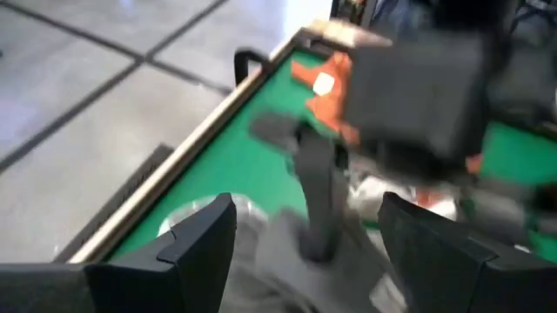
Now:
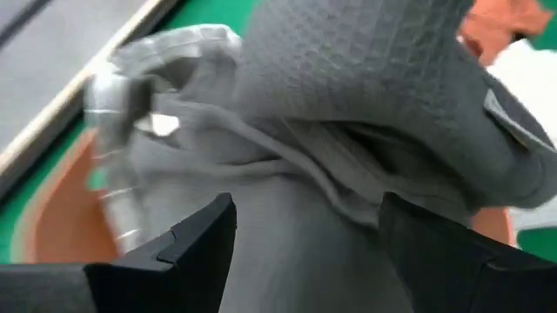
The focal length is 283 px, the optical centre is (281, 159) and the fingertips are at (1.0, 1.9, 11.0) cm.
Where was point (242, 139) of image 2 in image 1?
[259, 282]
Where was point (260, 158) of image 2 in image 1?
[270, 293]
